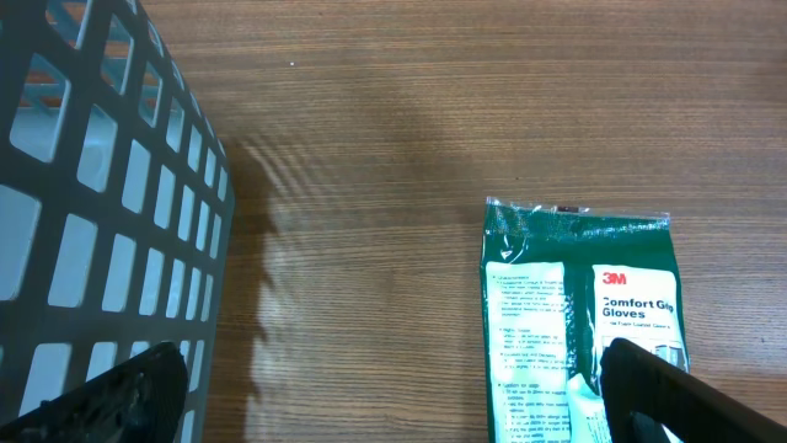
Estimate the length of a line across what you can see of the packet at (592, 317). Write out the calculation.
Physical span ≈ 13.3 cm
Edge pixels: (484, 323), (682, 313)
Span in pixels = sqrt((682 - 484)^2 + (323 - 313)^2) = 198 px
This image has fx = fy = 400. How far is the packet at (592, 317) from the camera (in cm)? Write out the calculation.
Distance from the camera = focal length * physical span / span in pixels = 400 * 13.3 / 198 = 26.9 cm
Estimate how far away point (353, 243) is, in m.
0.291
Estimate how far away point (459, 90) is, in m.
0.327
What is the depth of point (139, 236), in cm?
15.6
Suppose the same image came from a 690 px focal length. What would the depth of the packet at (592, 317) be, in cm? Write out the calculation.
Distance from the camera = focal length * physical span / span in pixels = 690 * 13.3 / 198 = 46.3 cm
